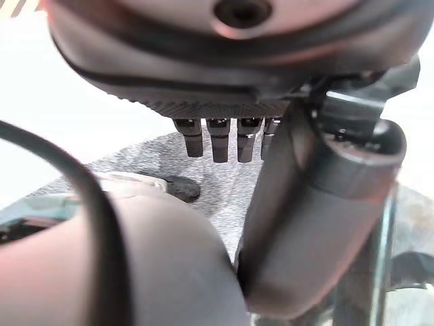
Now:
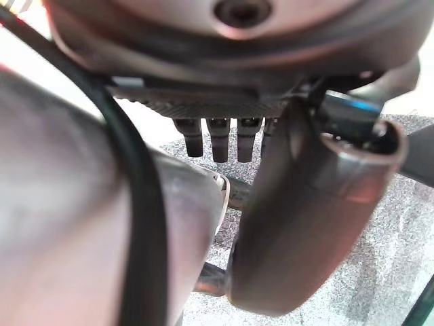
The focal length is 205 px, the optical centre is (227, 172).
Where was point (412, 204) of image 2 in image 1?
hidden
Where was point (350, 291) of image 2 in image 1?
hidden
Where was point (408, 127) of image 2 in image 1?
hidden
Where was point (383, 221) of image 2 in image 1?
hidden
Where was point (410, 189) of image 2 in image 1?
hidden
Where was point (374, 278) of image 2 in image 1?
hidden
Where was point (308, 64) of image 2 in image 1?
on the gripper
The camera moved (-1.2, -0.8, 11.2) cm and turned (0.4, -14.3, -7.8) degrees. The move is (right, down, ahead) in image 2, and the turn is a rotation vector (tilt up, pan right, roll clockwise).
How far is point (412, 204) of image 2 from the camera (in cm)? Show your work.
Match in image 1: hidden, so can't triangulate
Depth ≈ 53.3 cm
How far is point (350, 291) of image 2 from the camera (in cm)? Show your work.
Match in image 1: hidden, so can't triangulate
Depth ≈ 53.3 cm
